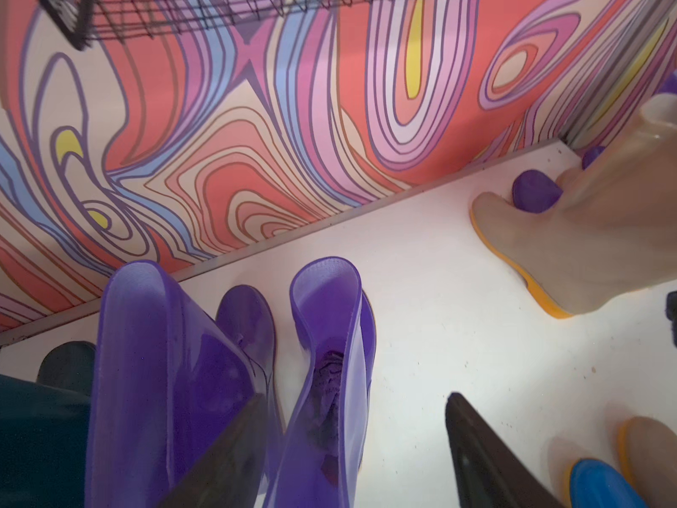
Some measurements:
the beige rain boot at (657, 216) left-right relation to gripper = right
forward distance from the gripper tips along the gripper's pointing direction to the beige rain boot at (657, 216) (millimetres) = 205
